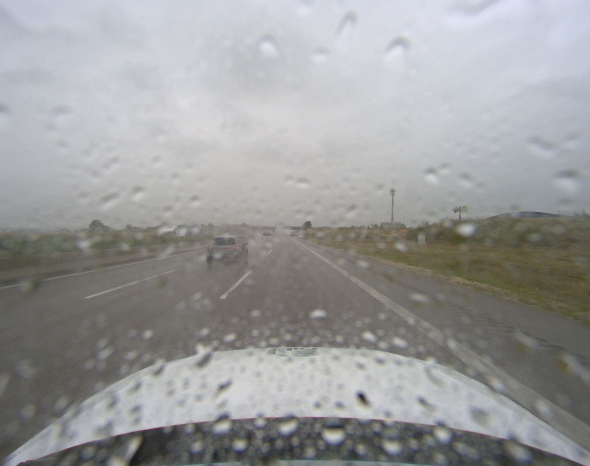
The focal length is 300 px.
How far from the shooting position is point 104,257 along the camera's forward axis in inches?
644

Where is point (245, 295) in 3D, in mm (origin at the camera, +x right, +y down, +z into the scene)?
(-1211, 1502, 7369)

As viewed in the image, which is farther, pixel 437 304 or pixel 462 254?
pixel 462 254

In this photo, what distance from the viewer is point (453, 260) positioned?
57.1 feet

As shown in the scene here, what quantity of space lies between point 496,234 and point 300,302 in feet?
118

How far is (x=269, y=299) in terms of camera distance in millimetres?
7059

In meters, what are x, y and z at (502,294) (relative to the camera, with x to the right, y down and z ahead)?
(5.20, 1.53, 7.78)

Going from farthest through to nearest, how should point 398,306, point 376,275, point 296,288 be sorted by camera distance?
point 376,275 → point 296,288 → point 398,306

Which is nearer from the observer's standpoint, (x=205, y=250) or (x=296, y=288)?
(x=296, y=288)

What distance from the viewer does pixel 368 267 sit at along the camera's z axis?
13618 millimetres

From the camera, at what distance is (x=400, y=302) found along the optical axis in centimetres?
661

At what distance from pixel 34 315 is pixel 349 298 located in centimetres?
621

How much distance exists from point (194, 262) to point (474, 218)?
1843 inches

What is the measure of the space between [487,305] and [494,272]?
8330 millimetres

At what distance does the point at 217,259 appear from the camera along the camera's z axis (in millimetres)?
13467

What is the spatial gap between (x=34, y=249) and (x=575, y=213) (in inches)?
1778

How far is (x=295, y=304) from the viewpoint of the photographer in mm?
6472

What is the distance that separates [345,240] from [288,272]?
45.9 meters

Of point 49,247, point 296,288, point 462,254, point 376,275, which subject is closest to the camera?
point 296,288

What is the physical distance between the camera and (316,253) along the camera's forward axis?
2339 centimetres

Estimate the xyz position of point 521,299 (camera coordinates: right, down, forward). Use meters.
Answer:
(5.14, 1.50, 7.06)

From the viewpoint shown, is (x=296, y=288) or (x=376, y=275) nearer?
(x=296, y=288)

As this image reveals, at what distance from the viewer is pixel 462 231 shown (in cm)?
4227
